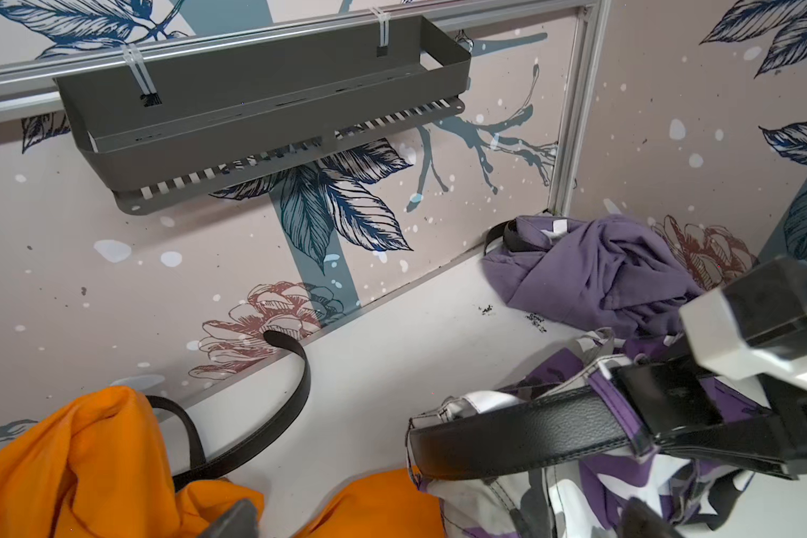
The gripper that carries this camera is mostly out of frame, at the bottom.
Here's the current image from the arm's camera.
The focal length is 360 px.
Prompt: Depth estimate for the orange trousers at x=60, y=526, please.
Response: roughly 30.9 cm

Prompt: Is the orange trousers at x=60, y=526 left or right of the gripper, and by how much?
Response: 32.3 cm left

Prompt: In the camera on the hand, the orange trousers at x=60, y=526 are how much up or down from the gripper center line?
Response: 20.7 cm down

